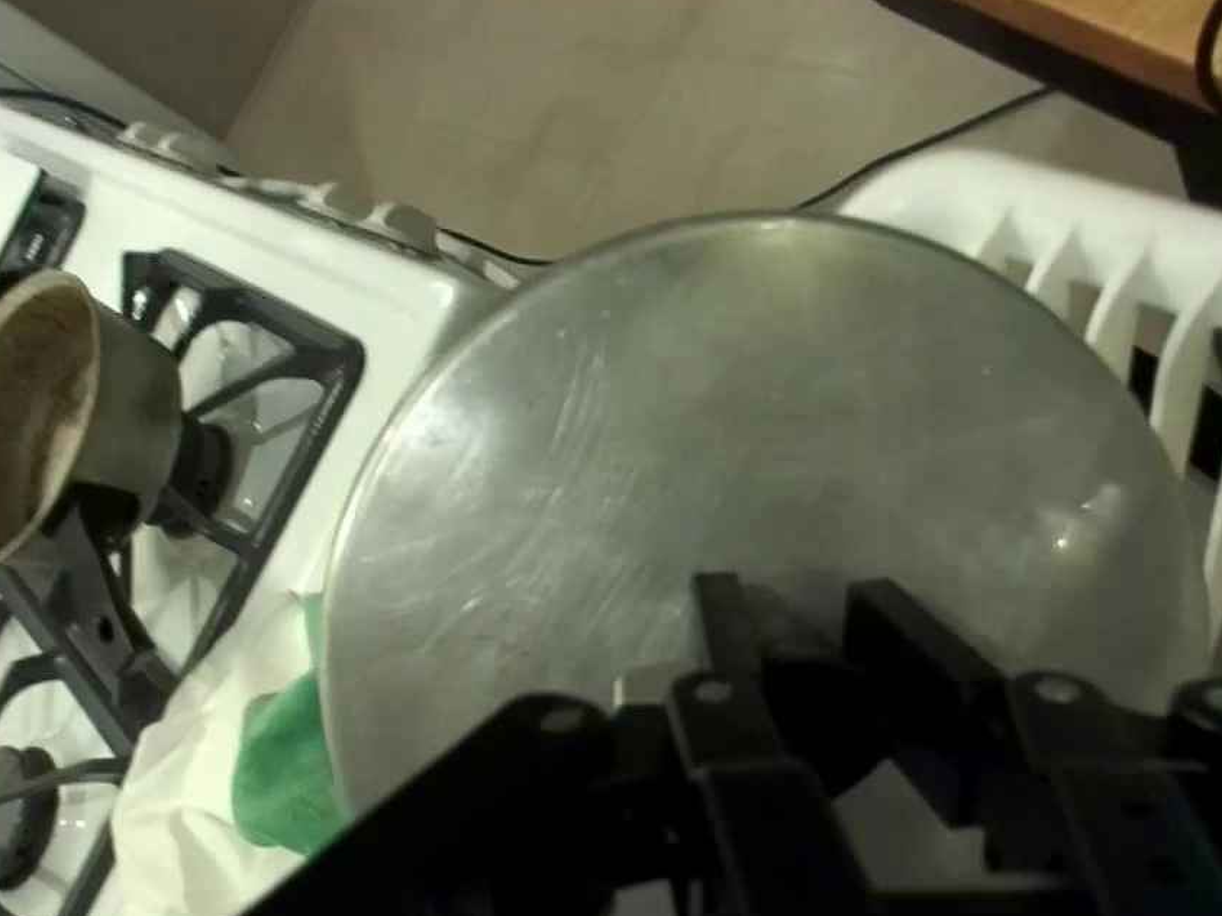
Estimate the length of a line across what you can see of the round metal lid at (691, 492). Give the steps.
Physical span ≈ 13.5 cm
Edge pixels: (338, 538), (1149, 434)
Span in the image = √((1149 − 338)² + (538 − 434)²) = 818 px
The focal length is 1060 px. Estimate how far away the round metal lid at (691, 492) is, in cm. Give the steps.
Distance = focal length × physical span / span in the image = 1060 × 13.5 / 818 = 17.5 cm
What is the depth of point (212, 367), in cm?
62.0
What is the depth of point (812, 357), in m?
0.17
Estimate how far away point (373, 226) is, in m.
0.65
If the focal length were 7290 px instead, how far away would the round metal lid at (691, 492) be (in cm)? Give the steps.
Distance = focal length × physical span / span in the image = 7290 × 13.5 / 818 = 120.3 cm
